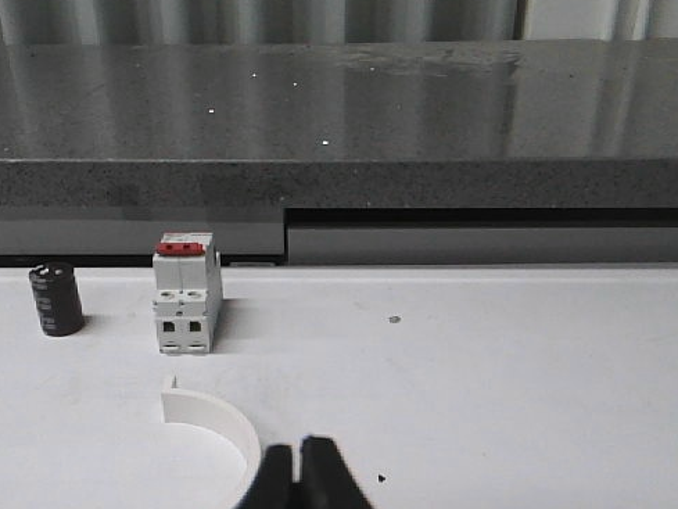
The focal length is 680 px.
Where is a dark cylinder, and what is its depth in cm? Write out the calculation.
Pixel: (51, 280)
Opposite edges: (49, 262), (64, 334)
Span in pixels = √((64 − 49)² + (334 − 262)²) = 74 px
True span ≈ 5.2 cm
Depth = focal length × true span ÷ span in pixels = 680 × 5.2 ÷ 74 = 47.8 cm
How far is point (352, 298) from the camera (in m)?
0.54
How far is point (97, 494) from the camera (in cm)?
35.8
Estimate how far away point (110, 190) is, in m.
0.54
